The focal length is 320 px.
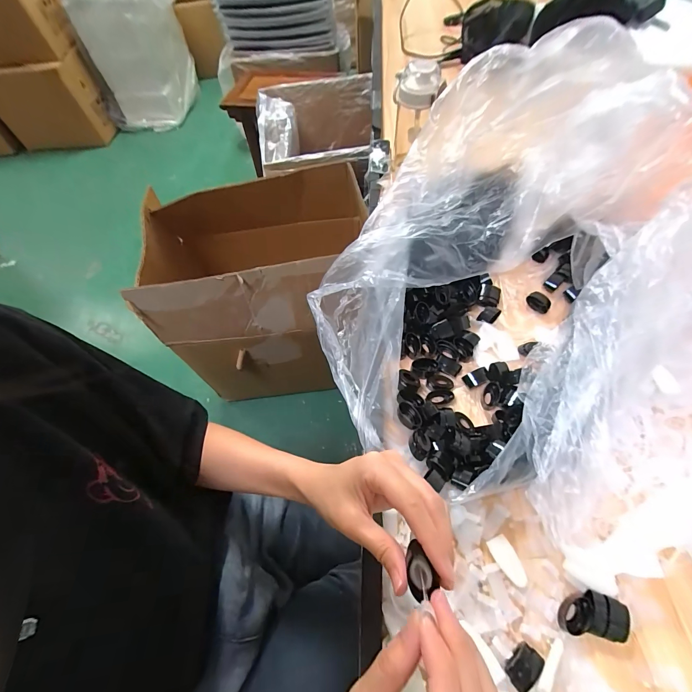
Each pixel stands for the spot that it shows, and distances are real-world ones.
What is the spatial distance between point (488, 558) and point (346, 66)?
215.0 centimetres

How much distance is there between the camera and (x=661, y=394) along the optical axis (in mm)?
389

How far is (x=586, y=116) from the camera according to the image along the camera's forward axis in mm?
389

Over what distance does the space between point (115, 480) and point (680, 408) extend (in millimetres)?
592

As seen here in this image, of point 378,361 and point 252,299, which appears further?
point 252,299

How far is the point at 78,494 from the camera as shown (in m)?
0.223

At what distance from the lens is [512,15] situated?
0.886 m

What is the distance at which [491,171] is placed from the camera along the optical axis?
484mm

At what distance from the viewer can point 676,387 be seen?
1.244ft

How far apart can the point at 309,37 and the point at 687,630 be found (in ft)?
8.948

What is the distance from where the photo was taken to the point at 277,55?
2.002 metres

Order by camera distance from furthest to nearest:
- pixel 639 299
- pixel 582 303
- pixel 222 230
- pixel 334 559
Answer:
pixel 222 230 → pixel 334 559 → pixel 582 303 → pixel 639 299

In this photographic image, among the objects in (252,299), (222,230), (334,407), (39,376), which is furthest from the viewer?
(334,407)

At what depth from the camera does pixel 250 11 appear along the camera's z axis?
204.0 cm

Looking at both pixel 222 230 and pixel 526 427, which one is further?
pixel 222 230

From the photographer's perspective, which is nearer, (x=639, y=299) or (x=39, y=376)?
(x=39, y=376)

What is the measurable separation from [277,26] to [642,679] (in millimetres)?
2881

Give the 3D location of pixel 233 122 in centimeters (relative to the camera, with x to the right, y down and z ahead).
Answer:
(-71.3, -141.7, 204.3)

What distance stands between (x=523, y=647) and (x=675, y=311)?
359 millimetres

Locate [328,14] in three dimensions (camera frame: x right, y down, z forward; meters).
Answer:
(-0.104, -1.912, 1.863)

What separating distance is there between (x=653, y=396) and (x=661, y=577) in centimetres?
19.3

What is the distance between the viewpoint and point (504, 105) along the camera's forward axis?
44.9 centimetres

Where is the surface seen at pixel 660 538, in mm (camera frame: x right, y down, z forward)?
(289, 177, 297)
